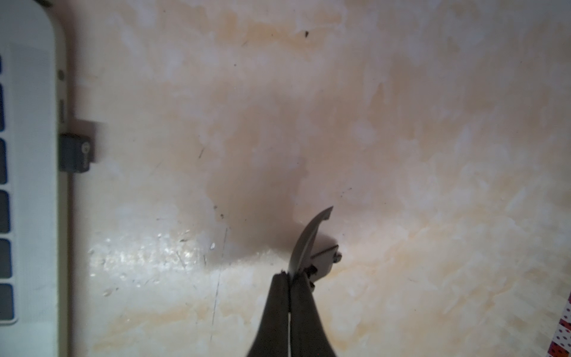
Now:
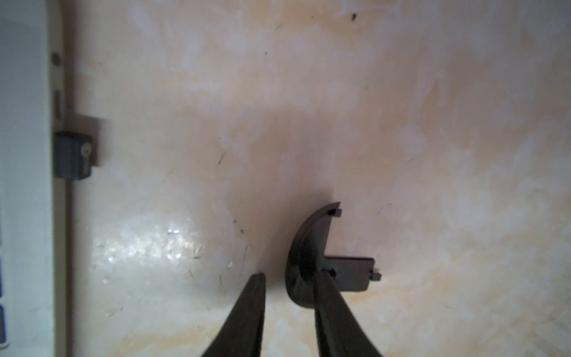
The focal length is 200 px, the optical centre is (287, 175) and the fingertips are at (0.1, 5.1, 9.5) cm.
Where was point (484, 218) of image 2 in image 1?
[435, 198]
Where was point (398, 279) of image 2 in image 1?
[363, 255]
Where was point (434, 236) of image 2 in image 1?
[392, 216]
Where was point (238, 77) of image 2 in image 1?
[213, 85]
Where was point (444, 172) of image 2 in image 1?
[395, 160]
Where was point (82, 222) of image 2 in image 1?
[82, 211]
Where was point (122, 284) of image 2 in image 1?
[117, 266]
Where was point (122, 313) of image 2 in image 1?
[118, 292]
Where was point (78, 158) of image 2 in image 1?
[79, 154]
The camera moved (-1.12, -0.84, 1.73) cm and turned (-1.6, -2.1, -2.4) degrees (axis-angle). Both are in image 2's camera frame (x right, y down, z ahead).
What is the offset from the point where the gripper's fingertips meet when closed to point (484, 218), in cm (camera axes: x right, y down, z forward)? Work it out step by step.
Same point in image 1: (435, 198)
Lens distortion: small
With the camera's turn undone = (435, 198) rotated by (1.6, 2.1, 2.4) degrees = (445, 199)
Disparity in x = 445 - 484 = -39 px
Pixels from centre = 445 - 287 = 158 px
Depth = (focal length * move right - pixels from centre * move ahead) / disparity = (200 * (-1.12) - 158 * 1.73) / (-39) = (-224 - 273.34) / (-39) = -497.34 / (-39) = 12.8 cm
Right of the camera ~ 12.6 cm
Down from the camera ~ 2.5 cm
Offset = (right, down, depth) - fingertips = (12.6, 2.5, 12.8) - (0.1, 5.1, 9.5) = (12.5, -2.6, 3.3) cm
Would the fingertips close on that exact spot? no
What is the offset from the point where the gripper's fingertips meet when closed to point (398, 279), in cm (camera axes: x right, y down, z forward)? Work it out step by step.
Same point in image 1: (363, 255)
Lens distortion: small
With the camera's turn undone = (363, 255) rotated by (1.6, 2.1, 2.4) degrees = (367, 253)
Disparity in x = 367 - 398 = -31 px
Pixels from centre = 367 - 287 = 80 px
Depth = (focal length * move right - pixels from centre * move ahead) / disparity = (200 * (-1.12) - 80 * 1.73) / (-31) = (-224 - 138.4) / (-31) = -362.4 / (-31) = 11.7 cm
Right of the camera ~ 6.5 cm
Down from the camera ~ 5.7 cm
Offset = (right, down, depth) - fingertips = (6.5, 5.7, 11.7) - (0.1, 5.1, 9.5) = (6.4, 0.6, 2.2) cm
Would the fingertips close on that exact spot? no
